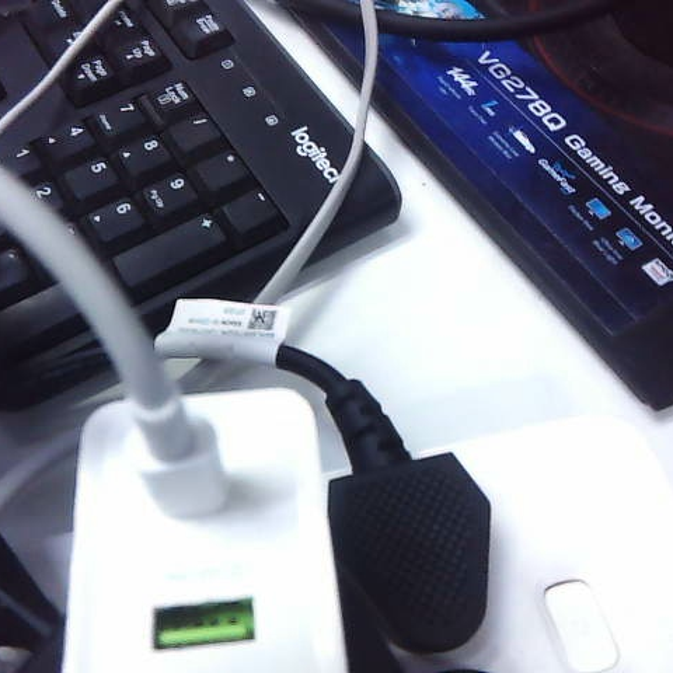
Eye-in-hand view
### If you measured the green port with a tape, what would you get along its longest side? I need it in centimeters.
1.3

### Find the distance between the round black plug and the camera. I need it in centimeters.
12.6

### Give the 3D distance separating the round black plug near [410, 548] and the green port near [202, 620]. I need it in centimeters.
5.8

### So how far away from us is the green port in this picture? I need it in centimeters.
8.1

